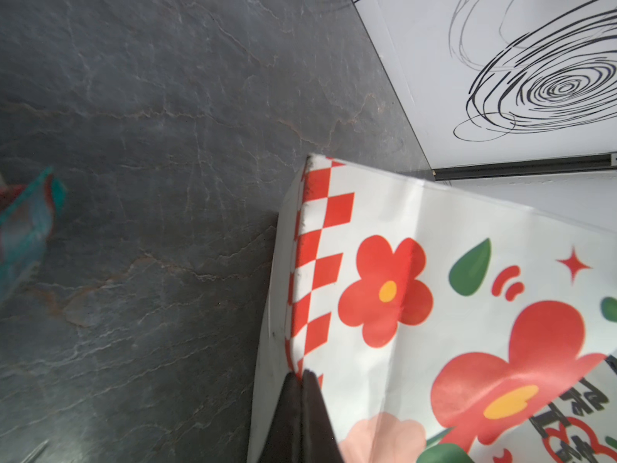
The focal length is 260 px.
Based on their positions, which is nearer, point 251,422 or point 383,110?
point 251,422

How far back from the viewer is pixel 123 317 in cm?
11.4

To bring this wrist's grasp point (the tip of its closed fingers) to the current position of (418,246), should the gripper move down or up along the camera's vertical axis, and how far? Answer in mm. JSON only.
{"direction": "up", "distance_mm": 46}

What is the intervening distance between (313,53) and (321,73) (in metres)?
0.018

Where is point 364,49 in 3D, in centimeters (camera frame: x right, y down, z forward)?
(6.9, -21.1, 32.6)

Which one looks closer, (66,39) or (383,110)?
(66,39)

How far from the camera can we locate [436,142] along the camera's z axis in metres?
0.669

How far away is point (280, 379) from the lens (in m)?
0.089

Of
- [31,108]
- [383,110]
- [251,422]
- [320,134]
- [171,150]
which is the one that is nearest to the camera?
[31,108]

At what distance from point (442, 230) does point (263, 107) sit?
0.471ft

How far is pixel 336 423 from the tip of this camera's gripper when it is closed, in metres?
0.025

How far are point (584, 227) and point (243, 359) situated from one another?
0.187m

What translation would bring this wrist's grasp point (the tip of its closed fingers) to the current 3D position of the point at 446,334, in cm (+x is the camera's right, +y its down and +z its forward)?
(6.0, -1.2, 1.4)

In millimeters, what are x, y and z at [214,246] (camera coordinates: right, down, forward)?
(-57, 9, 154)

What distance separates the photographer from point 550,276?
100mm

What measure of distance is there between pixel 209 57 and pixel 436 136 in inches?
24.76

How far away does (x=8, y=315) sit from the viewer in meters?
0.085

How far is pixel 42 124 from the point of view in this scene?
91mm

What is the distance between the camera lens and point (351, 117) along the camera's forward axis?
304 millimetres

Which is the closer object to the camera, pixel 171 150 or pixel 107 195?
pixel 107 195

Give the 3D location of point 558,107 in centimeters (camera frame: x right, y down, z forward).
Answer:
(47.6, -22.2, 51.1)

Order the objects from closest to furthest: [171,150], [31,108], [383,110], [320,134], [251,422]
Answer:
[31,108]
[171,150]
[251,422]
[320,134]
[383,110]

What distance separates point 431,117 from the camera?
571 mm

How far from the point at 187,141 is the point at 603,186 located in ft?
3.080

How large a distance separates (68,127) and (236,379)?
0.516 ft

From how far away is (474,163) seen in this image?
30.19 inches

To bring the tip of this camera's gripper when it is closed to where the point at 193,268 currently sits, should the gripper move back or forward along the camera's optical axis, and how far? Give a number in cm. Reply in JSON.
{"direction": "forward", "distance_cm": 4.8}
